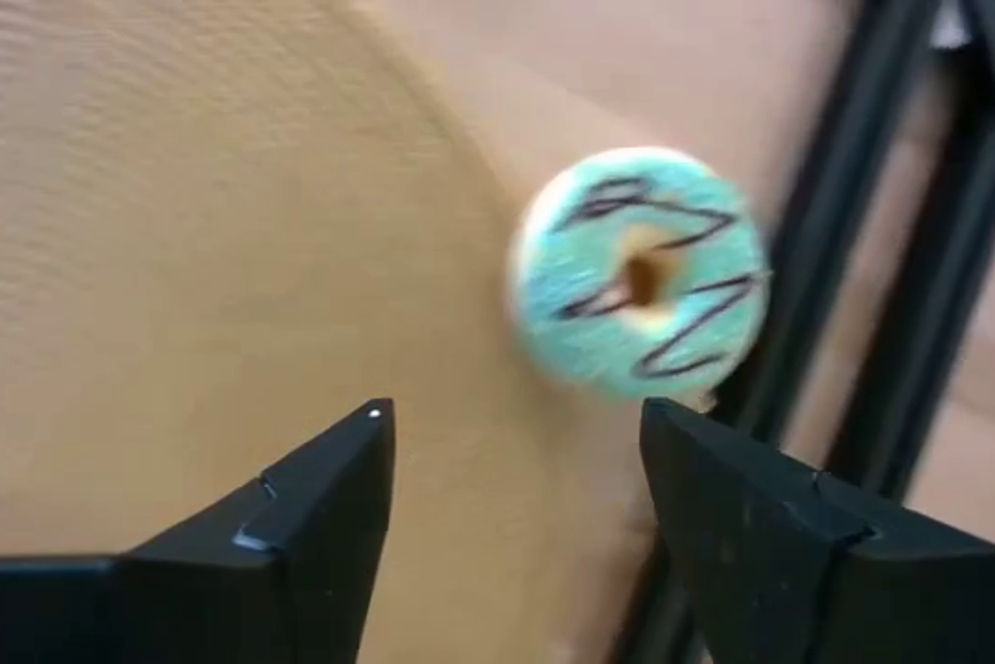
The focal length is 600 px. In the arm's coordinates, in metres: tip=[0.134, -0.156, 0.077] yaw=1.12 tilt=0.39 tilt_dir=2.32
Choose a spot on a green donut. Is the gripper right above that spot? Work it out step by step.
Green donut: pixel (642, 273)
Where the gripper would land: (460, 385)
Gap right in the picture: about 0.062 m
Gap up in the picture: about 0.040 m
Picture right, in the arm's axes = (cos(yaw), sin(yaw)) = (cos(1.12), sin(1.12)) = (0.436, 0.900)
Picture up, in the arm's axes = (-sin(yaw), cos(yaw)) = (-0.900, 0.436)
Move = gap right * picture right + gap up * picture up = 0.062 * (0.436, 0.900) + 0.040 * (-0.900, 0.436) = (-0.009, 0.073) m
Target = tip + move = (0.134, -0.156) + (-0.009, 0.073) = (0.125, -0.083) m
Distance to move = sqrt((-0.009)^2 + 0.073^2) = 0.074 m
Lined up (within 0.02 m)? 0.074 >= 0.02, so no
